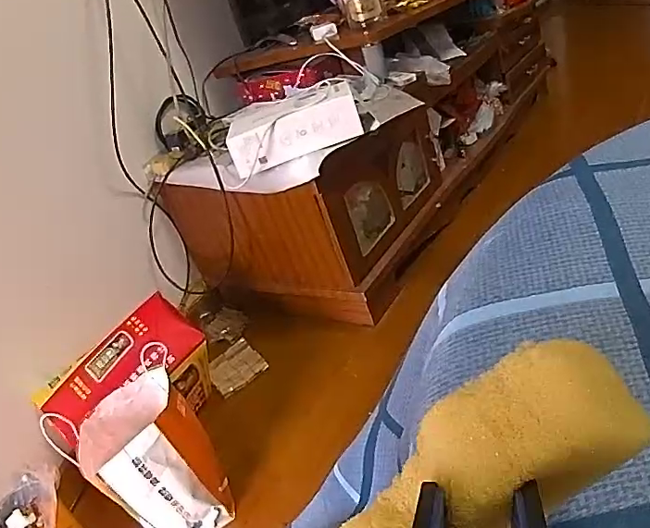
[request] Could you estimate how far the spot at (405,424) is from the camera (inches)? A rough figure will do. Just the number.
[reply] 14
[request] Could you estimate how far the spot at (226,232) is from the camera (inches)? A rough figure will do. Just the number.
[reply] 50
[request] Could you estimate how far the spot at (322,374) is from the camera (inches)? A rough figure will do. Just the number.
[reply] 46
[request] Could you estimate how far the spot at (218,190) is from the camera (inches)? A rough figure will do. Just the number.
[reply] 47
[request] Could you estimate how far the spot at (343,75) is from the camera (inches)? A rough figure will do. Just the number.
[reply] 47
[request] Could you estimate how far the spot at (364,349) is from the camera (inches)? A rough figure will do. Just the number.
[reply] 46
